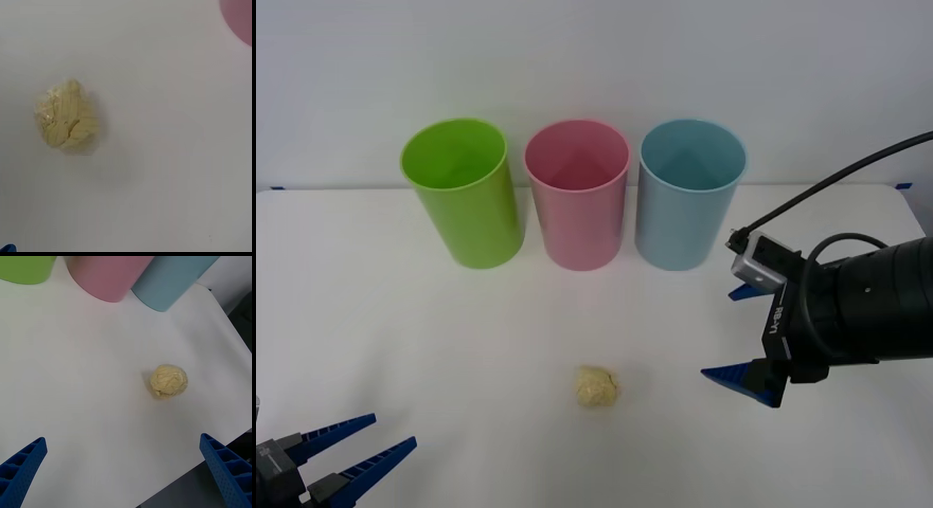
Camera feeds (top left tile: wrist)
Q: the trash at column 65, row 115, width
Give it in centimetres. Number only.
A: 6.0
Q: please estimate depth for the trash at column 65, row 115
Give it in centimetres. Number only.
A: 30.8
